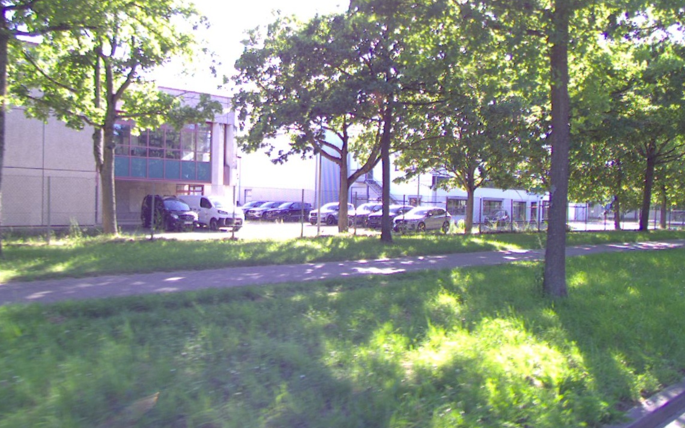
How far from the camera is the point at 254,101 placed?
2294cm

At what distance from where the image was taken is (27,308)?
5972 mm

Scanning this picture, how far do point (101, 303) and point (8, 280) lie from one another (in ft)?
9.13

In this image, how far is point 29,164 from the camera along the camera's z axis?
23.7 m

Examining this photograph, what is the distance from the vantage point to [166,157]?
34.4m

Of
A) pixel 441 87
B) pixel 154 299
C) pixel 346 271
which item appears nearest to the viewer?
pixel 154 299

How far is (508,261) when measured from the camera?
14522mm

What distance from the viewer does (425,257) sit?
598 inches

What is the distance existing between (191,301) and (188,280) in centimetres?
209

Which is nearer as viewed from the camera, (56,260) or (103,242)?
(56,260)

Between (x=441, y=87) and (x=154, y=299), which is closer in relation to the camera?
(x=154, y=299)

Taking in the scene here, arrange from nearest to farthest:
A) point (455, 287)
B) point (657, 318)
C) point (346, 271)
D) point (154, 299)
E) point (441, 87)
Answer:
point (154, 299)
point (657, 318)
point (455, 287)
point (346, 271)
point (441, 87)

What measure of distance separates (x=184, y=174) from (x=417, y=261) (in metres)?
24.3

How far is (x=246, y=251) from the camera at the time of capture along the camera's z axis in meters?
12.9

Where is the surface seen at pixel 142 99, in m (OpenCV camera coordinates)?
(-6.12, -3.37, 17.46)

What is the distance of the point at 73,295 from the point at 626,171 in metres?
41.9

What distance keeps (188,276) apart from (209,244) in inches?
197

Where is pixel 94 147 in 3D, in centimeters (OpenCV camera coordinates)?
(-734, -192, 1668)

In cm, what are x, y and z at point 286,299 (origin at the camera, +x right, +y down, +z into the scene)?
(-75, 109, 784)

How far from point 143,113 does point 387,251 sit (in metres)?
8.14

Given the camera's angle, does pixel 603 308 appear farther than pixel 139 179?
No

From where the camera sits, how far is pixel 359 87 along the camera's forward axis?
16292mm

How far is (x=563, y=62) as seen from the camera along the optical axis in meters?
11.8
